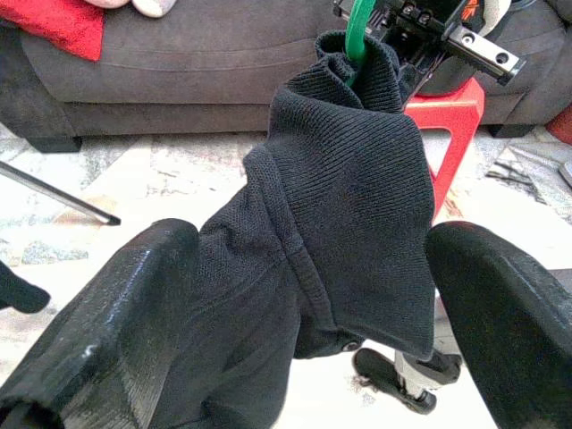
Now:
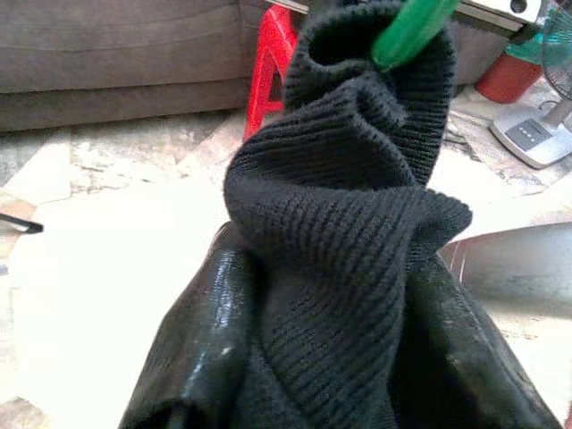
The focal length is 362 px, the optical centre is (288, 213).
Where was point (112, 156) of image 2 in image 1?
[185, 164]
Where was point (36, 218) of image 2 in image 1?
[115, 212]
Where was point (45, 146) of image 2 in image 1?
[129, 150]
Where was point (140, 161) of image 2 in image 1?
[209, 171]
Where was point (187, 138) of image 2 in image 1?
hidden
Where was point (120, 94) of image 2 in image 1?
[200, 110]
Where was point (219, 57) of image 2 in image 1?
hidden
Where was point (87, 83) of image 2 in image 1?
[174, 99]
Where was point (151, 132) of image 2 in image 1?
[221, 146]
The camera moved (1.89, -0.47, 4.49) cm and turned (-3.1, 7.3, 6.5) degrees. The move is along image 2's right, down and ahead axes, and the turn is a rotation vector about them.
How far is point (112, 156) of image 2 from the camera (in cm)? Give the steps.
Same point in image 1: (185, 164)
Lens distortion: small
Corrected for the turn = (185, 164) rotated by (3.1, -7.3, -6.5) degrees = (126, 156)
Disparity in x = 126 - 112 = 14 px
Pixels from centre = 126 - 288 = -162 px
Depth = (focal length × move right - pixels from centre × move ahead) / disparity = (362 × 1.89 - (-162) × 4.49) / 14 = (684.18 - (-727.38)) / 14 = 1411.56 / 14 = 100.8 cm
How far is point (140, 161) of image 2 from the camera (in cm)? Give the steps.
Same point in image 1: (209, 171)
Lens distortion: small
Corrected for the turn = (209, 171) rotated by (3.1, -7.3, -6.5) degrees = (153, 161)
Disparity in x = 153 - 140 = 13 px
Pixels from centre = 153 - 288 = -135 px
Depth = (focal length × move right - pixels from centre × move ahead) / disparity = (362 × 1.89 - (-135) × 4.49) / 13 = (684.18 - (-606.15)) / 13 = 1290.33 / 13 = 99.3 cm
